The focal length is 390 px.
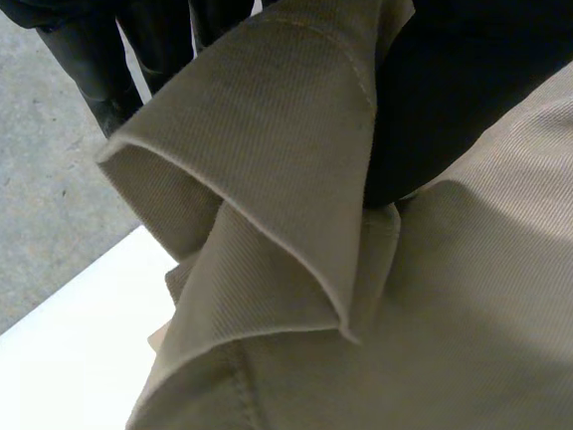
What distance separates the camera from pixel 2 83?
0.473 meters

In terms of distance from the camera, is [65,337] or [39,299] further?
[39,299]

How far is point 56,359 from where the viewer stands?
390mm

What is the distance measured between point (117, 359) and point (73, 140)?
0.315 m

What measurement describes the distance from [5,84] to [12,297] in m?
0.277

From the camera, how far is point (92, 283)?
48.9 cm

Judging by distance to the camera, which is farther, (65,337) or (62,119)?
(62,119)

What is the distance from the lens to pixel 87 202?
0.540 m

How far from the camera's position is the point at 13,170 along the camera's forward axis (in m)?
0.491

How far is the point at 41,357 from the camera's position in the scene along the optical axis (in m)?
0.404

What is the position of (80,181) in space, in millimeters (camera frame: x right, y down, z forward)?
(-286, -46, 532)

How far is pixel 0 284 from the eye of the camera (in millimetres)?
502

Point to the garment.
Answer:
(275,199)

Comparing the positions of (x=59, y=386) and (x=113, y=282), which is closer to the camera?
(x=59, y=386)

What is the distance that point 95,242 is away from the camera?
1.812ft

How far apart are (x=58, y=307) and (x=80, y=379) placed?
6.48 inches

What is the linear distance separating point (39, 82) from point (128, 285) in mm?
289

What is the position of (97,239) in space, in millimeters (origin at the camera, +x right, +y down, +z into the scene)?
(-272, 35, 553)
